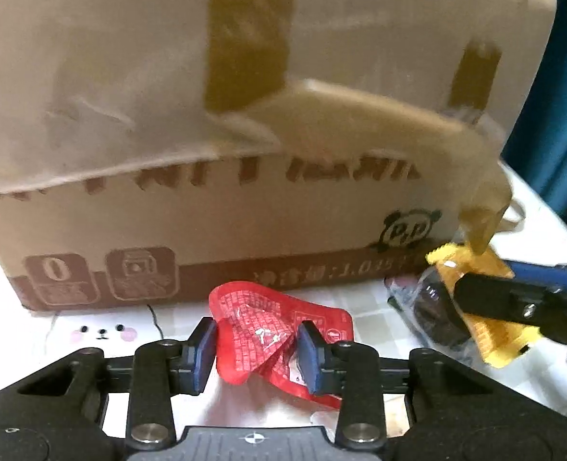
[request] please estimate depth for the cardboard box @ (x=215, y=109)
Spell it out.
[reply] one hundred thirty-one millimetres
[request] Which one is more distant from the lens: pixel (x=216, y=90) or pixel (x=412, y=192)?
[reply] pixel (x=412, y=192)
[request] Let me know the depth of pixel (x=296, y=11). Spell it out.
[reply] one hundred twelve millimetres
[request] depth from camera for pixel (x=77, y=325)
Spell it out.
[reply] two hundred ten millimetres
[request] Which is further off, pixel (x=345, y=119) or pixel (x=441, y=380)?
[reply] pixel (x=345, y=119)
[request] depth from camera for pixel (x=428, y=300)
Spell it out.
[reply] two hundred fourteen millimetres
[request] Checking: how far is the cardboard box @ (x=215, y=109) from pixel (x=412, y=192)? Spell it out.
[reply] one hundred twenty-four millimetres
